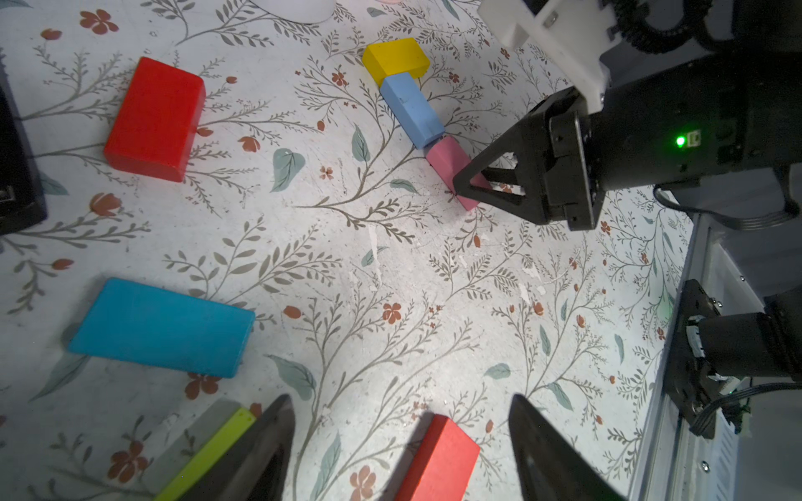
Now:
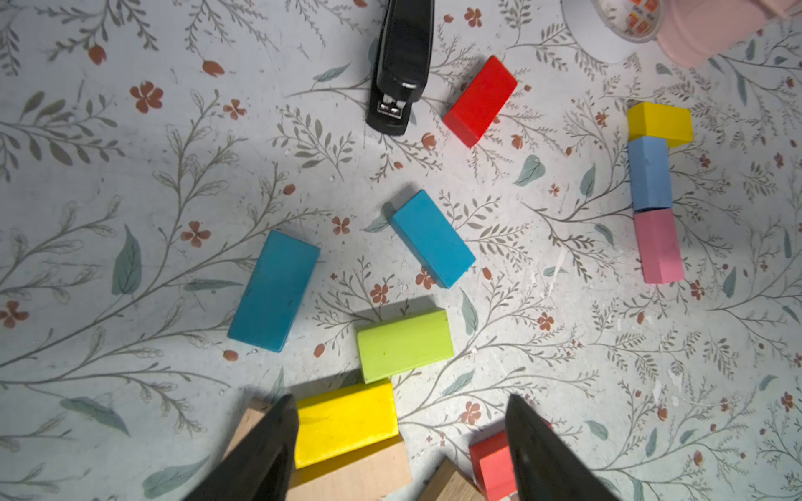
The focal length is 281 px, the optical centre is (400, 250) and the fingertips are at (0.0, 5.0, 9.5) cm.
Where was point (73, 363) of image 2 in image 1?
out of view
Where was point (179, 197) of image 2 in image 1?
out of view
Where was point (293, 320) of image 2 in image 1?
out of view
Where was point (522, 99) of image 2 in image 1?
[232, 95]
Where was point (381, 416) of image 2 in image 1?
out of view
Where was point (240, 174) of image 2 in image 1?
out of view
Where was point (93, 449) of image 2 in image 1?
out of view
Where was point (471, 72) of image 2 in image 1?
[127, 90]
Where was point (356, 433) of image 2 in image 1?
out of view
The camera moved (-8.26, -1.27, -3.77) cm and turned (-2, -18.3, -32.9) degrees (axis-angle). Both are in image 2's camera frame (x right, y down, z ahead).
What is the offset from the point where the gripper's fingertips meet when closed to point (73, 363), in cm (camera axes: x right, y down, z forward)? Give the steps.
In image 1: out of view, so can't triangulate
Estimated depth: about 14.3 cm
Right of the camera: about -16.7 cm
Down from the camera: about 5.4 cm
Offset = (right, down, depth) - fingertips = (-16.7, 5.4, 14.3) - (0.0, 5.0, 9.5) = (-16.7, 0.4, 4.8) cm
Is that point where the fingertips would close? no
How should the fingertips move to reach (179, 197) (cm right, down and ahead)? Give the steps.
In image 1: out of view, so can't triangulate
Estimated depth: about 16.2 cm
Right of the camera: about -12.8 cm
Down from the camera: about -2.9 cm
Offset = (right, down, depth) - fingertips = (-12.8, -2.9, 16.2) - (0.0, 5.0, 9.5) = (-12.8, -7.9, 6.7) cm
Is that point where the fingertips would close? no
